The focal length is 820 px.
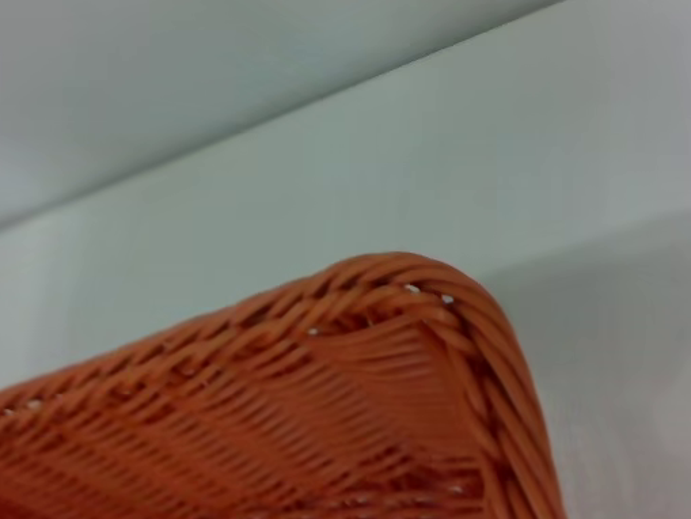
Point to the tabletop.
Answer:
(595, 137)

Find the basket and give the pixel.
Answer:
(405,409)

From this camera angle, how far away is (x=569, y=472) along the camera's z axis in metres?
0.321

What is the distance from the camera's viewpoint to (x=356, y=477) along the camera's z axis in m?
0.335

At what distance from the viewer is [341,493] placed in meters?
0.341

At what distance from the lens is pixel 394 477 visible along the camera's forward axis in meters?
0.330

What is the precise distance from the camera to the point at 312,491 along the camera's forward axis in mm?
347
